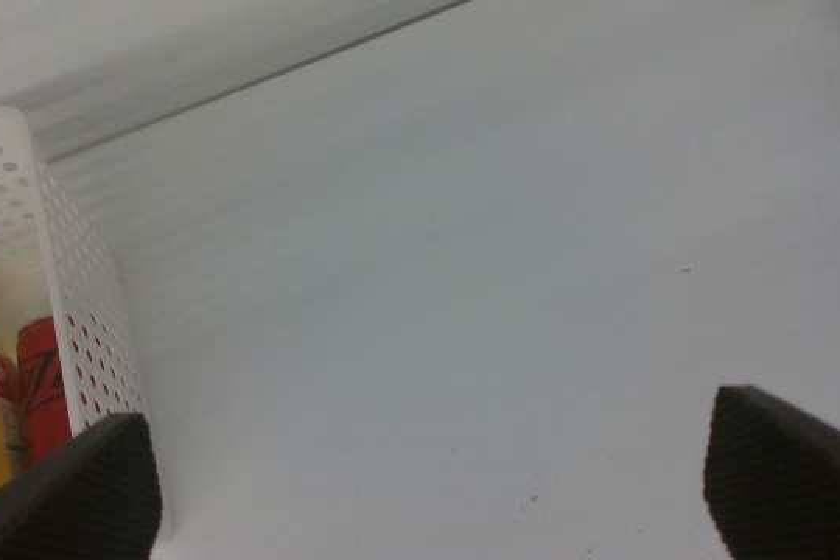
How should the gripper move sideways to get away from the red can at (39, 371): to the left or to the right?
(A) right (B) left
A
If the gripper were moved 0.4 metres forward, would its fingertips pass beyond the red can at (39, 371)?
(A) No (B) Yes
B
